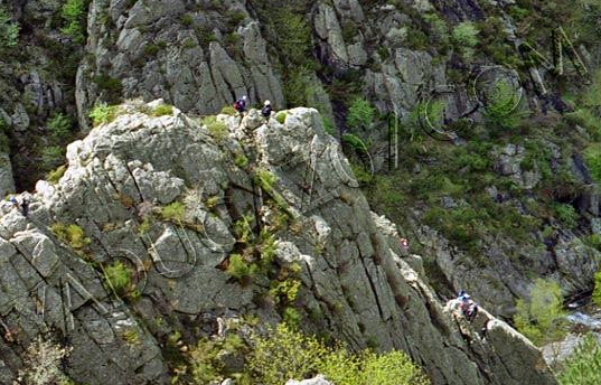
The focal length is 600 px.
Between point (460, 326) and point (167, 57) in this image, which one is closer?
point (460, 326)

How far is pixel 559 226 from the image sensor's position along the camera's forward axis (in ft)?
226

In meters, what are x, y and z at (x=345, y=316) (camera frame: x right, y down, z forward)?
(2.24, 6.21, 30.01)

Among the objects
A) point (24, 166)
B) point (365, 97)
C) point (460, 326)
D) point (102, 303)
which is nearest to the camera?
point (102, 303)

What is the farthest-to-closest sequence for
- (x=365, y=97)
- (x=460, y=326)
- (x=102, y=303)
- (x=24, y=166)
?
(x=365, y=97)
(x=24, y=166)
(x=460, y=326)
(x=102, y=303)

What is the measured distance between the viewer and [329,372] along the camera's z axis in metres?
26.3

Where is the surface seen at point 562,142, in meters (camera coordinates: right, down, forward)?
(32.30, -6.13, 74.72)

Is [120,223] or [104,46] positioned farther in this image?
[104,46]

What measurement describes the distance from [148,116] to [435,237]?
139 ft

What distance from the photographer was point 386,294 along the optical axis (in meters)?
32.4

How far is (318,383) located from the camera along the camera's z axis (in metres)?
23.3

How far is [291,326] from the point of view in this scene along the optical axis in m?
27.7

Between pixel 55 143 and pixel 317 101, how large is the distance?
2926 cm

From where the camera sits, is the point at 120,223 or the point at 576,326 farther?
the point at 576,326

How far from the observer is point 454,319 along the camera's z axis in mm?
37638

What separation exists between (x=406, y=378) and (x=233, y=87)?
42.2 metres

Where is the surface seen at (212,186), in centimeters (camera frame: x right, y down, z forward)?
(-442, -31, 2981)

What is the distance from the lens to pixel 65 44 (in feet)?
215

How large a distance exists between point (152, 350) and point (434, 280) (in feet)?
141

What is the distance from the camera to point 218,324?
26.8 m

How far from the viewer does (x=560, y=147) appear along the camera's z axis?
2919 inches

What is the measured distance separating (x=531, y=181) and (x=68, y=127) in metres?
51.8

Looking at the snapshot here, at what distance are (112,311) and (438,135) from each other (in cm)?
5612
